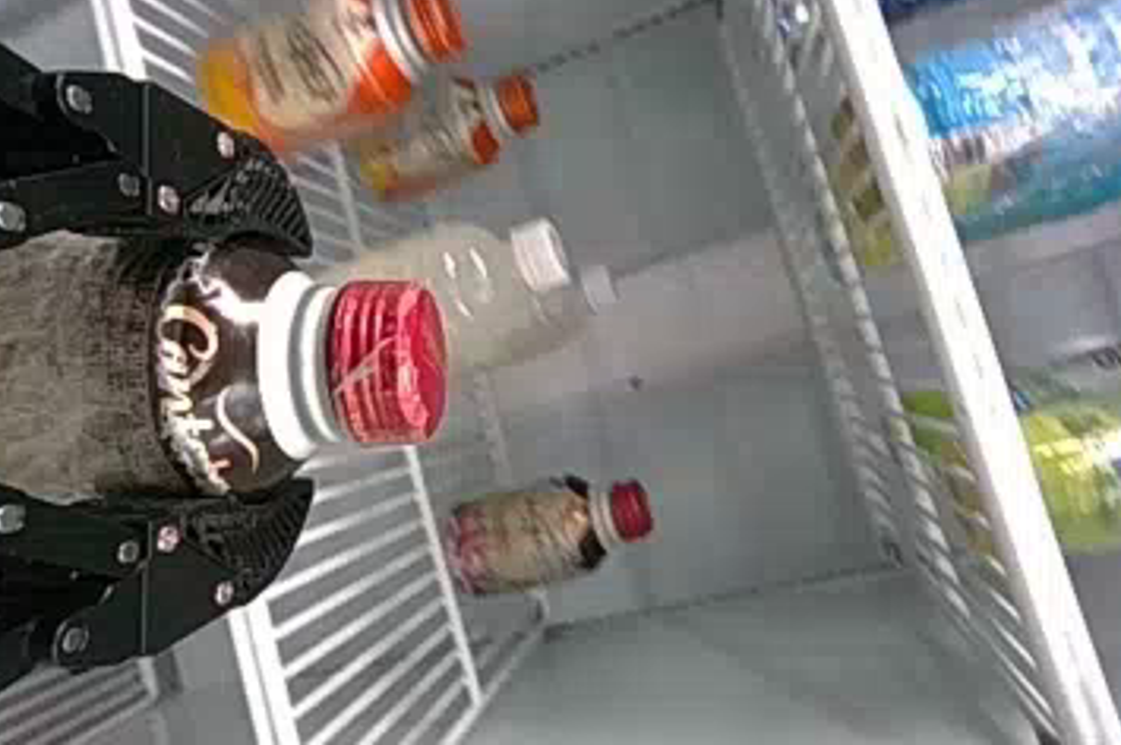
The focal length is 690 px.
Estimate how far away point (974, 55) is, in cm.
25.2
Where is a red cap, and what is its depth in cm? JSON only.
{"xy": [386, 336], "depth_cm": 15.6}
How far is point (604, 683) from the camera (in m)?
0.45
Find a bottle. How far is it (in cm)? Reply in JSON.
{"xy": [532, 535], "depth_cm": 42.0}
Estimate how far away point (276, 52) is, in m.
0.32
